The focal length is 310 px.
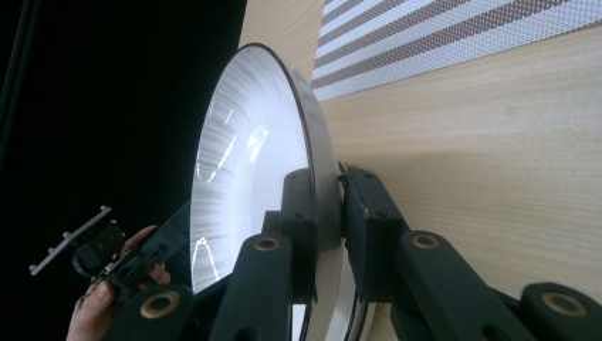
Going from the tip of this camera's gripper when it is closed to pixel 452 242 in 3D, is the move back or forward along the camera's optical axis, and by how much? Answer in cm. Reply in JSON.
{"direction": "forward", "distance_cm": 5.2}

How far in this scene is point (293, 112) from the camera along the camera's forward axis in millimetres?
183

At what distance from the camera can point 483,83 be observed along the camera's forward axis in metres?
0.164

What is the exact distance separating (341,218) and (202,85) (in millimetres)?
1253

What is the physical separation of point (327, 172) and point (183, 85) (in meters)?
1.230

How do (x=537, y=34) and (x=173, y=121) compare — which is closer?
(x=537, y=34)

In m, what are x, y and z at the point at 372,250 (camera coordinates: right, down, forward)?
(0.017, 0.019, 0.074)

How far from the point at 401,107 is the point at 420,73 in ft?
0.080

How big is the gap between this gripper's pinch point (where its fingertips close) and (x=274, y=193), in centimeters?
9.1

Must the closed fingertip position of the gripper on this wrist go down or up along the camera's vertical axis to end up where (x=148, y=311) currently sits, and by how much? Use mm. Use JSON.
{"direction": "down", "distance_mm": 18}

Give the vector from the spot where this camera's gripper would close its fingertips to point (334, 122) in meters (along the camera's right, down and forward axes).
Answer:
(0.021, -0.048, 0.156)

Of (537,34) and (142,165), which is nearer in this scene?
(537,34)

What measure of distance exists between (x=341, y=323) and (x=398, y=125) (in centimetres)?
12.8

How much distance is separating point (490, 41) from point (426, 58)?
0.039 meters

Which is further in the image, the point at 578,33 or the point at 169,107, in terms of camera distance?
the point at 169,107

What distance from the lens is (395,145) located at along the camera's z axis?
8.18 inches

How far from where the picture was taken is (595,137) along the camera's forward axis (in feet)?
0.402

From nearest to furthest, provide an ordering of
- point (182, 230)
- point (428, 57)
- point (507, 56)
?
point (507, 56)
point (428, 57)
point (182, 230)

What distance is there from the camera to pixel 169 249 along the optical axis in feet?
0.949

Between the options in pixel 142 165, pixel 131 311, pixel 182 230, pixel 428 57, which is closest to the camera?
pixel 131 311

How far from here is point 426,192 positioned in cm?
18.2

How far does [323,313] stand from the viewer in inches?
3.37

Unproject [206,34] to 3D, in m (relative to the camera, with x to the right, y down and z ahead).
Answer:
(-0.377, -0.543, 1.233)

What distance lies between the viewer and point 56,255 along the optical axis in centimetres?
29.4

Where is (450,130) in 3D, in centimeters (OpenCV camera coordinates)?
(8.6, -2.3, 17.5)

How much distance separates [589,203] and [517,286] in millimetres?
45

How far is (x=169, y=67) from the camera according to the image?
3.806 feet
